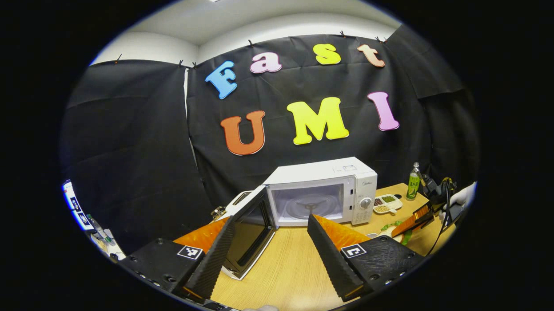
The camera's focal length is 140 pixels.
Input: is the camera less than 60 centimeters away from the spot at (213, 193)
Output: Nope
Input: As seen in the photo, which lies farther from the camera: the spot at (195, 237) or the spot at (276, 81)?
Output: The spot at (276, 81)
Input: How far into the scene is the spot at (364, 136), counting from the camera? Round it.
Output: 74 centimeters
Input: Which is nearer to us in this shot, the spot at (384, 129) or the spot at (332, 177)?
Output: The spot at (332, 177)
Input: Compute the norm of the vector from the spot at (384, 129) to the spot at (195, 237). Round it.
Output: 100 centimeters
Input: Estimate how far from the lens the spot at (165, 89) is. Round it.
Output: 66 centimeters
